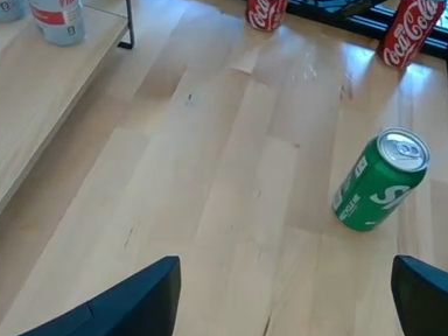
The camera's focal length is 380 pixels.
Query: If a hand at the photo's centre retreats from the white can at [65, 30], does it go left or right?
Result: right
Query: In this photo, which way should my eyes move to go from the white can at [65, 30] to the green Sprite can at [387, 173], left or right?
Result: right
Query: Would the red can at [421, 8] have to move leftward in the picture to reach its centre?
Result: yes
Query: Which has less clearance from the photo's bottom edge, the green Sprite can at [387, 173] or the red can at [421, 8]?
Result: the green Sprite can
